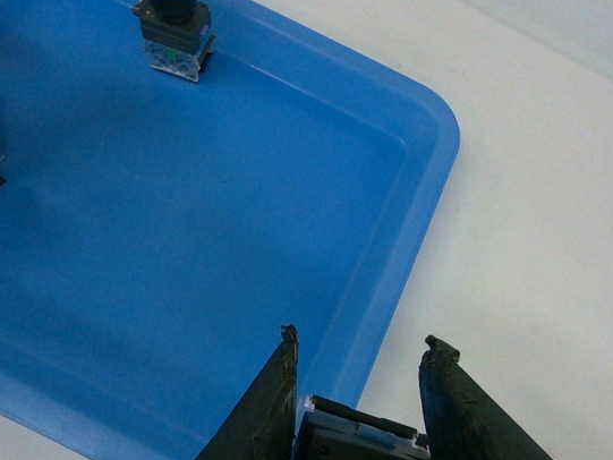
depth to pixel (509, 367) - 0.25 metres
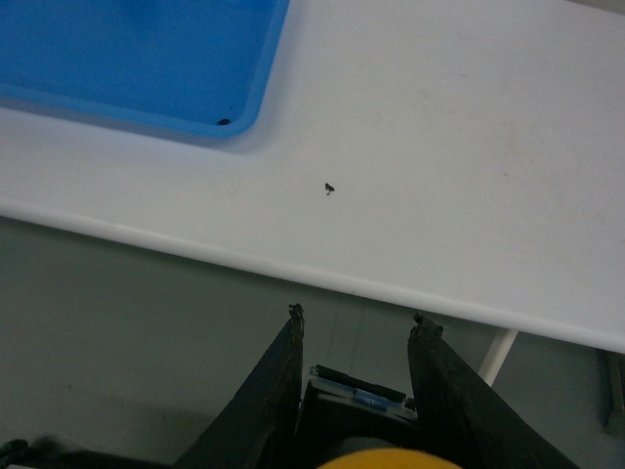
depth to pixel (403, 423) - 0.09 metres
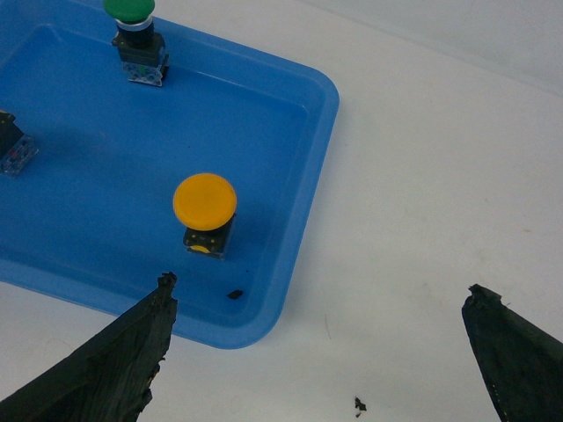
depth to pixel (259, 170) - 0.31 metres
